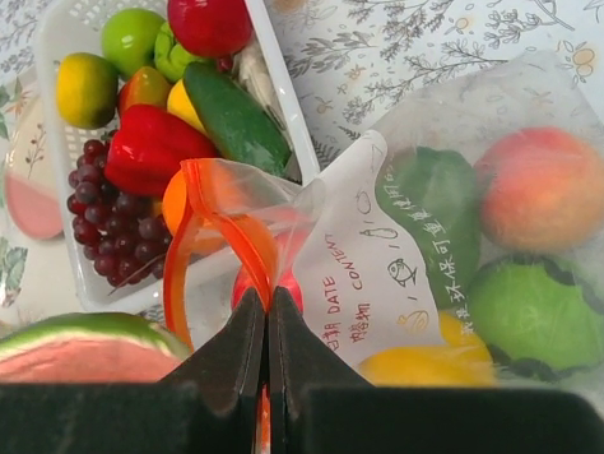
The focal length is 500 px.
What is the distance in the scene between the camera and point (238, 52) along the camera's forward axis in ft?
1.450

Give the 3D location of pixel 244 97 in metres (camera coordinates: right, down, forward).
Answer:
(-0.045, -0.100, 0.389)

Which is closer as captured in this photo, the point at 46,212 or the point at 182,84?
the point at 182,84

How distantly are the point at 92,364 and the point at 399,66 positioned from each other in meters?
0.358

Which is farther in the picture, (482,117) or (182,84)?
(182,84)

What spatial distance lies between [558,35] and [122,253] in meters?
0.383

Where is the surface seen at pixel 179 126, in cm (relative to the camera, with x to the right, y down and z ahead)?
(-10.6, -8.6, 42.6)

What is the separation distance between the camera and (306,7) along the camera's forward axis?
484 millimetres

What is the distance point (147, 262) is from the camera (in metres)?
0.428

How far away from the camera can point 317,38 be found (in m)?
0.474

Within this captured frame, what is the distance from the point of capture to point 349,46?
0.457 metres

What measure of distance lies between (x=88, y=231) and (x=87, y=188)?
0.131ft

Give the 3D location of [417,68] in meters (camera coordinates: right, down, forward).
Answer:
(0.096, -0.132, 0.424)

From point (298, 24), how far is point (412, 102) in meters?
0.151

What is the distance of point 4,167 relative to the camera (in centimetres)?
69.8

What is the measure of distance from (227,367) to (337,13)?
1.458ft

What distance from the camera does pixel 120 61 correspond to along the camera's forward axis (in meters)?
0.498

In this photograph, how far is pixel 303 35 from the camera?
0.483 m

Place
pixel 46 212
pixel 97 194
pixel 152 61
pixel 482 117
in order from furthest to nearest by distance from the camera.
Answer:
pixel 46 212, pixel 152 61, pixel 97 194, pixel 482 117

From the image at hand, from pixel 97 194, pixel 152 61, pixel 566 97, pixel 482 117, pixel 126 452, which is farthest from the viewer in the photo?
pixel 152 61

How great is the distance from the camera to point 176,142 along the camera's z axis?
0.421 metres

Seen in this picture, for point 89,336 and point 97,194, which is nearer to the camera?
point 89,336

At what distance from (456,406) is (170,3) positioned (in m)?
0.440
